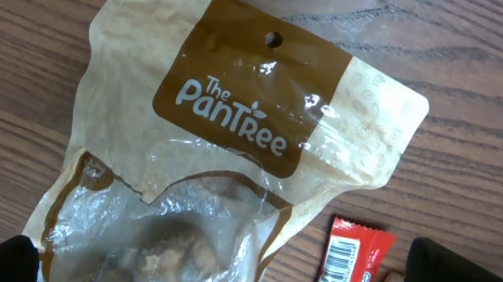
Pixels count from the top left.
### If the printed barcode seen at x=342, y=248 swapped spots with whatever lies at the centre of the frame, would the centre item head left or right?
Right.

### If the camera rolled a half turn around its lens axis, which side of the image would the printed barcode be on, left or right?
Left.

